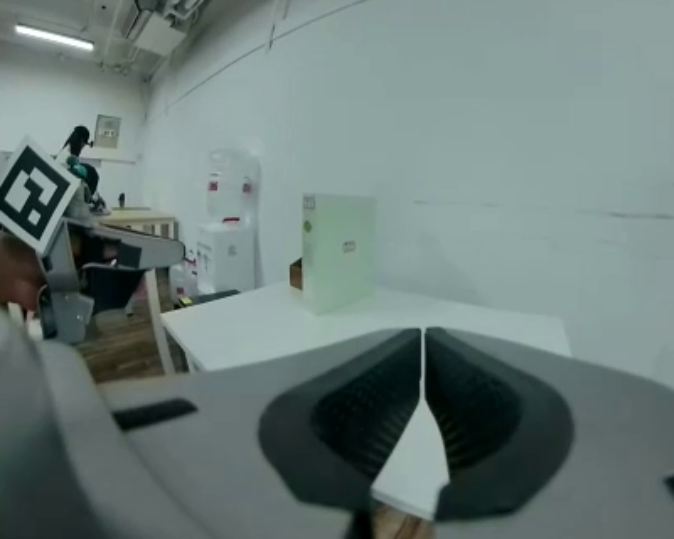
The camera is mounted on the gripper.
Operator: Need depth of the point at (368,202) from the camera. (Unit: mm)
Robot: 747 mm.
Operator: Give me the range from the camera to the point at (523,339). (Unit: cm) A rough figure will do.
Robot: 50 cm.
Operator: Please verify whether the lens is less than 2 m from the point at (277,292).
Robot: Yes.
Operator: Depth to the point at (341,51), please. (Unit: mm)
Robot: 1041 mm.
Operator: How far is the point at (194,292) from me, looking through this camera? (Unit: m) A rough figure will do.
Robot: 1.96 m.
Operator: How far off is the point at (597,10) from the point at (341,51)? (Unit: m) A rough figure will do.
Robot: 1.22 m.
